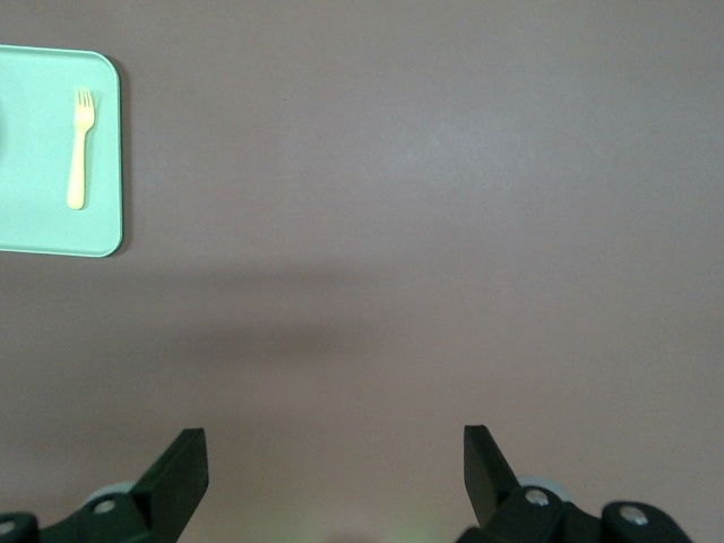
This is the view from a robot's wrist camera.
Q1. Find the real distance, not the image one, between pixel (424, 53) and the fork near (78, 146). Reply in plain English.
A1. I get 0.469 m.

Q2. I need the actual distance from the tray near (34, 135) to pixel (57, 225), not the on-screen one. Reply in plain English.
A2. 0.121 m

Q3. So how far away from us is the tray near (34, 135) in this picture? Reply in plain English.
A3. The tray near (34, 135) sits about 0.578 m away.

